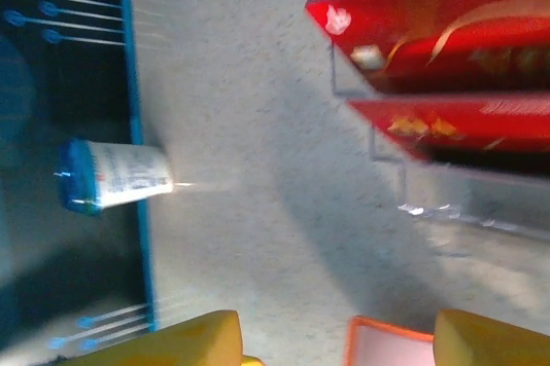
Input: Which is farther away in this picture, the credit cards or the cup? Reply in plain English.
Output: Of the credit cards and the cup, the more distant from the viewpoint is the cup.
Input: Could you tell me whether the cup would fit into a gap 2 inches wide?
Output: No.
